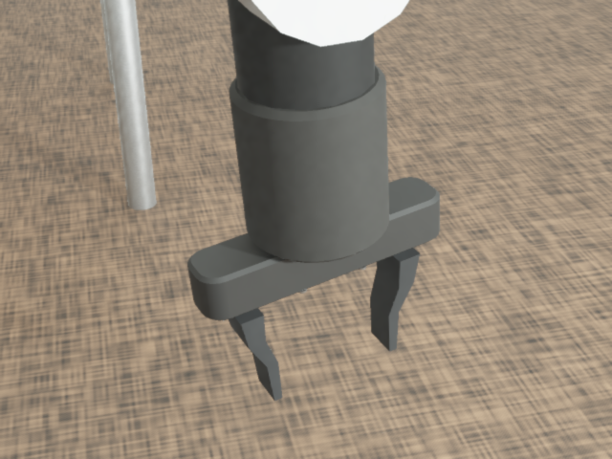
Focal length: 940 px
(1) Please determine how far apart the spot at 394,163 and the spot at 36,185 are. Use mm. Answer in a sentence.
Solution: The spot at 36,185 lies at a distance from the spot at 394,163 of about 381 mm.
(2) Roughly how much farther back than the spot at 266,98 is the spot at 36,185, in mm? Answer in a sentence.
Solution: Compared with the spot at 266,98, the spot at 36,185 is farther from the lens by 597 mm.
(3) I need the depth offset of the spot at 517,253 relative to the spot at 381,309, please. Use mm. Answer in a sentence.
Solution: Measured from the camera, the spot at 517,253 sits behind the spot at 381,309 by 338 mm.
(4) Tell me whether the spot at 431,117 is closer to the camera than the spot at 594,347.
Solution: no
(5) Checking: how far is the spot at 266,98 from the spot at 381,309, in mm? Answer in a sentence.
Solution: The spot at 266,98 and the spot at 381,309 sit about 162 mm from each other.
(6) What's the depth of the spot at 394,163 in this frame, in mm? Answer in a sentence.
Solution: The camera sees the spot at 394,163 at a depth of 1025 mm.
(7) how far the spot at 594,347 from the spot at 517,253
Use mm. Answer in a sentence.
Solution: The vector from the spot at 594,347 to the spot at 517,253 has a length of 148 mm.
